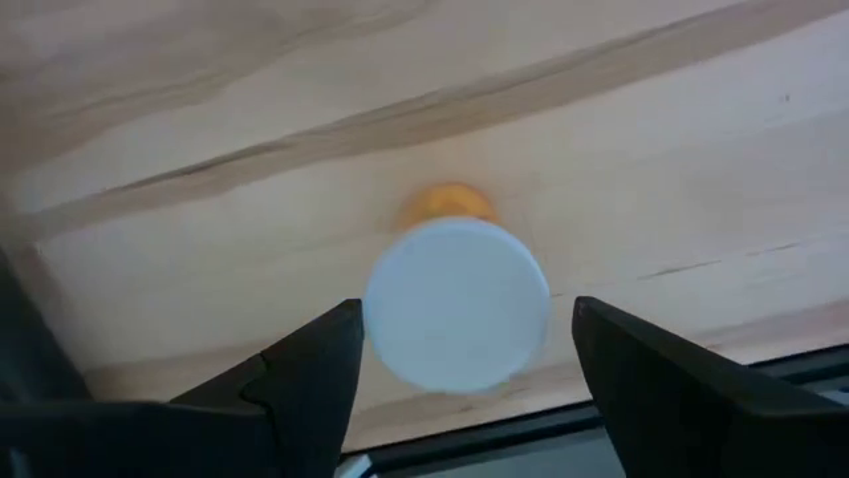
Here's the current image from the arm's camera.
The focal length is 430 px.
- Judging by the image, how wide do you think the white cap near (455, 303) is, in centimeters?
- Approximately 4.3 centimeters.
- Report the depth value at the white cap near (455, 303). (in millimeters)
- Depth: 98 millimeters.
